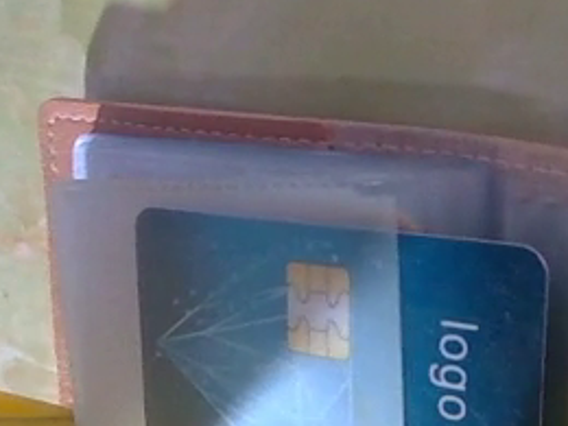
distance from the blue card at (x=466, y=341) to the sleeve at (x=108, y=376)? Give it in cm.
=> 5 centimetres
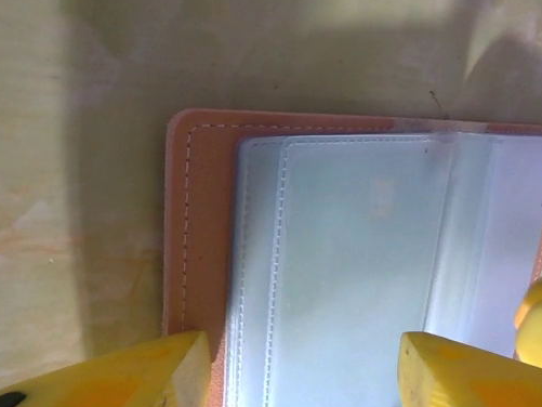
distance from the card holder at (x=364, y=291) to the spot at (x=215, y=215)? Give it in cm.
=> 5 centimetres
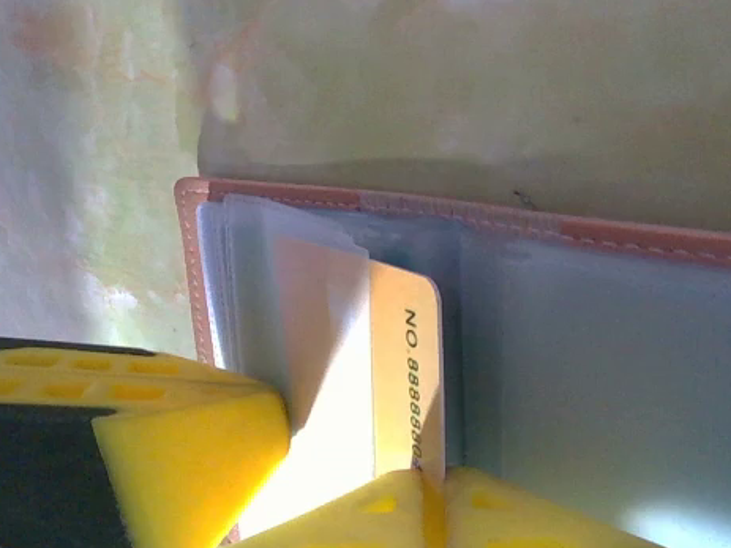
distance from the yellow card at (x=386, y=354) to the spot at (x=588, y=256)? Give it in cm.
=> 4 centimetres
